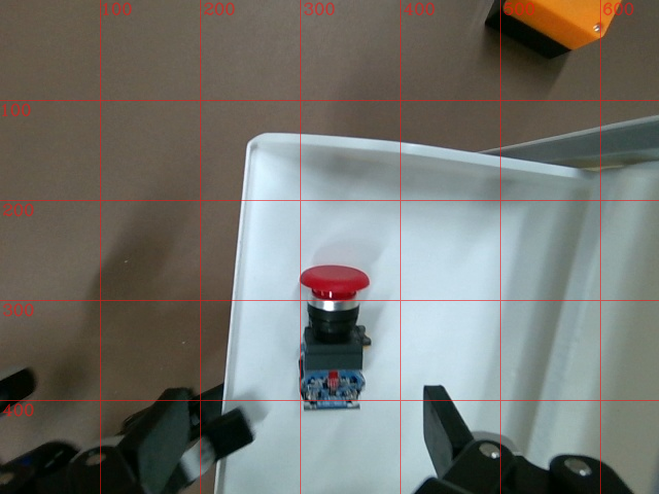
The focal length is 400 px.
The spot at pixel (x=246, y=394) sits 10 in from the camera.
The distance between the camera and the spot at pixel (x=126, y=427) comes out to 14 in.
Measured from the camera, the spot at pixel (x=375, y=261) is 10 in away.
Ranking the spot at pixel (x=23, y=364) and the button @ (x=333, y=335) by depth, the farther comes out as the spot at pixel (x=23, y=364).
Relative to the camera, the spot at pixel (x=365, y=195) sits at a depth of 9 in.
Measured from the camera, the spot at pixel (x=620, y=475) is 7 in away.
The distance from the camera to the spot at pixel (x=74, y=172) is 14 in.
